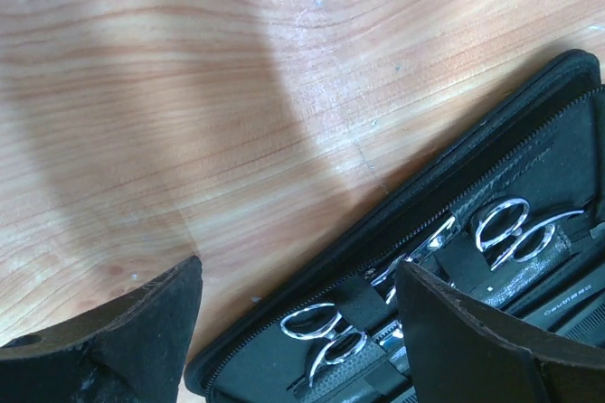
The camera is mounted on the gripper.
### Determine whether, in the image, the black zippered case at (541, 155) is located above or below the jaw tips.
above

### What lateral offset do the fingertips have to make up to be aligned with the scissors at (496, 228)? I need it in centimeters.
9.0 cm right

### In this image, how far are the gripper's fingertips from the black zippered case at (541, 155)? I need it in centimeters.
11.2 cm

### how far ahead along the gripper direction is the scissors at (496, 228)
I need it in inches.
1.1 in

